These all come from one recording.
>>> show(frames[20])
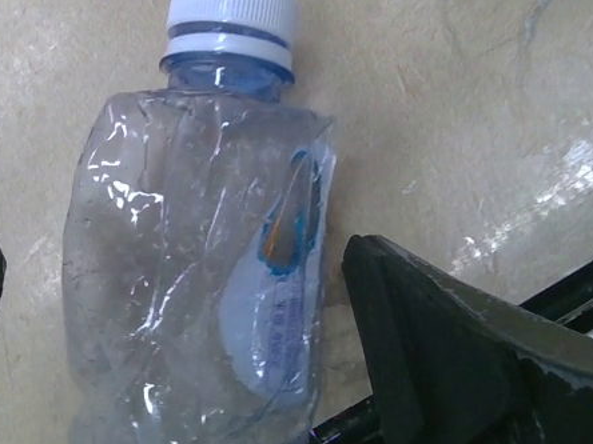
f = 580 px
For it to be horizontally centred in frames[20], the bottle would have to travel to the right.
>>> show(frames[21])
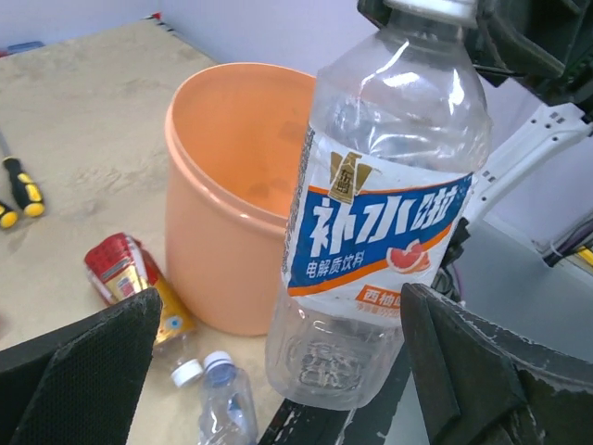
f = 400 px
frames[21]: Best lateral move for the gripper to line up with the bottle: right.
